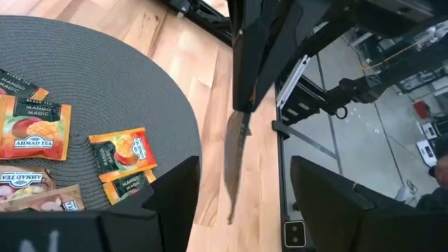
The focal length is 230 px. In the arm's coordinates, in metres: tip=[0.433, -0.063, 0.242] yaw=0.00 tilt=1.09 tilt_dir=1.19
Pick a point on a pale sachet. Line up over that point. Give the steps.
Pale sachet: at (24, 184)
Spot straight below the gripper: (118, 239)
Gap right in the image: about -0.107 m
Gap up in the image: about 0.038 m
Image right, in the arm's axes = (cos(yaw), sin(yaw)) = (cos(0.00), sin(0.00)) = (1.000, 0.000)
Image up, in the arm's axes = (-sin(yaw), cos(yaw)) = (0.000, 1.000)
Move = gap right * image right + gap up * image up = -0.107 * (1.000, 0.000) + 0.038 * (0.000, 1.000) = (-0.107, 0.038) m
Target = tip + move = (0.433, -0.063) + (-0.107, 0.038) = (0.326, -0.025) m
Distance to move = sqrt((-0.107)^2 + 0.038^2) = 0.114 m
Lined up before the move (within 0.02 m)? 0.114 >= 0.02, so no
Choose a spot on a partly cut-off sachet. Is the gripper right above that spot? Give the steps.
Partly cut-off sachet: at (21, 85)
Spot straight below the gripper: (118, 239)
Gap right in the image: about -0.158 m
Gap up in the image: about 0.150 m
Image right, in the arm's axes = (cos(yaw), sin(yaw)) = (cos(0.00), sin(0.00)) = (1.000, 0.000)
Image up, in the arm's axes = (-sin(yaw), cos(yaw)) = (0.000, 1.000)
Move = gap right * image right + gap up * image up = -0.158 * (1.000, 0.000) + 0.150 * (0.000, 1.000) = (-0.158, 0.150) m
Target = tip + move = (0.433, -0.063) + (-0.158, 0.150) = (0.275, 0.087) m
Distance to move = sqrt((-0.158)^2 + 0.150^2) = 0.218 m
Lined up (within 0.02 m)? 0.218 >= 0.02, so no
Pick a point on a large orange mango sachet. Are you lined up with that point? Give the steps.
Large orange mango sachet: at (33, 131)
Spot straight below the gripper: (118, 239)
Gap right in the image: about -0.124 m
Gap up in the image: about 0.097 m
Image right, in the arm's axes = (cos(yaw), sin(yaw)) = (cos(0.00), sin(0.00)) = (1.000, 0.000)
Image up, in the arm's axes = (-sin(yaw), cos(yaw)) = (0.000, 1.000)
Move = gap right * image right + gap up * image up = -0.124 * (1.000, 0.000) + 0.097 * (0.000, 1.000) = (-0.124, 0.097) m
Target = tip + move = (0.433, -0.063) + (-0.124, 0.097) = (0.309, 0.034) m
Distance to move = sqrt((-0.124)^2 + 0.097^2) = 0.157 m
Lined up (within 0.02 m)? 0.157 >= 0.02, so no
